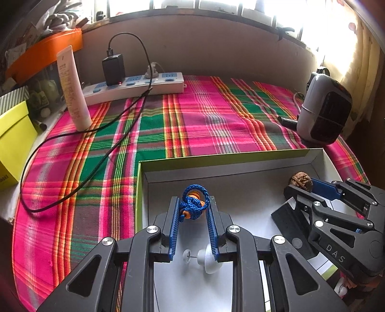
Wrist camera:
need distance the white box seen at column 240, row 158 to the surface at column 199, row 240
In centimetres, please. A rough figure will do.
9 centimetres.
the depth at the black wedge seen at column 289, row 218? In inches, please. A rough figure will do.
4 inches.
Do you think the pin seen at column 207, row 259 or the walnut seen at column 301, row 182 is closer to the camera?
The pin.
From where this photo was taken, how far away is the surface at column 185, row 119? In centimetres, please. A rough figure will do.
22 centimetres.
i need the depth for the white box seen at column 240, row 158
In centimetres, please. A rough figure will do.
14 centimetres.
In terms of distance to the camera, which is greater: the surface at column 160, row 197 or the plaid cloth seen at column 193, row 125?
The plaid cloth seen at column 193, row 125.
